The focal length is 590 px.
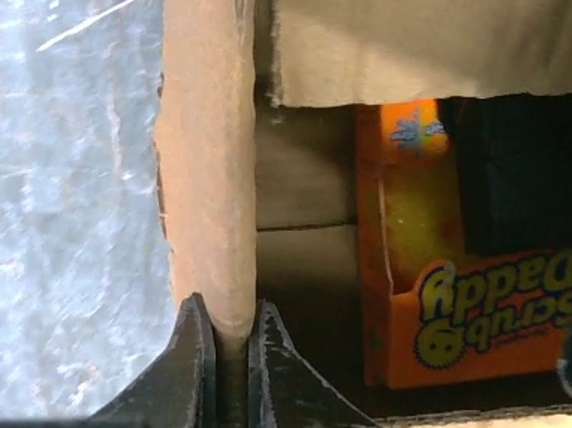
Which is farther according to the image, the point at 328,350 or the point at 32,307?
the point at 32,307

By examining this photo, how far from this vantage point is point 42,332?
0.397 metres

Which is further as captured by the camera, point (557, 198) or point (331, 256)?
point (331, 256)

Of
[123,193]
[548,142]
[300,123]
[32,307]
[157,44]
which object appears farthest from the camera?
[32,307]

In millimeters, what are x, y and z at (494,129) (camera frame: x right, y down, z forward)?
(81, -33, 236)

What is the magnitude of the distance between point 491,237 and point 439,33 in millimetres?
96

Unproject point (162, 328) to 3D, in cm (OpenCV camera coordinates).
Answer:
(-8.3, 7.7, 38.6)

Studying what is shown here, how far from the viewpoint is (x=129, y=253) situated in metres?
0.370

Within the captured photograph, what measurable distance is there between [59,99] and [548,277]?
10.89 inches

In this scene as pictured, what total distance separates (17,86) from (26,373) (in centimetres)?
20.7

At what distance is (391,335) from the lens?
0.842ft

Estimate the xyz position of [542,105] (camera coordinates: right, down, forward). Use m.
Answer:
(0.099, -0.042, 0.236)

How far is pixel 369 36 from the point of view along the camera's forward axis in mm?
184

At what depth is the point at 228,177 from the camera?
0.361 ft

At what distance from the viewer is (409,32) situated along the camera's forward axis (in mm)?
184

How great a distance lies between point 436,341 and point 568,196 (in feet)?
0.261

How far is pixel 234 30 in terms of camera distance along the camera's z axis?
0.105 metres

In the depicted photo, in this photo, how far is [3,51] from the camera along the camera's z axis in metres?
0.335

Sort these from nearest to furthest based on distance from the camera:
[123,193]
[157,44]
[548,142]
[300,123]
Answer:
[548,142]
[300,123]
[157,44]
[123,193]

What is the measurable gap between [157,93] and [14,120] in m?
0.093

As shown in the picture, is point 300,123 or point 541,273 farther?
point 300,123

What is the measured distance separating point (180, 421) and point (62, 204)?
0.315 m

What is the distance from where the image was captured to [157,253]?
368 mm
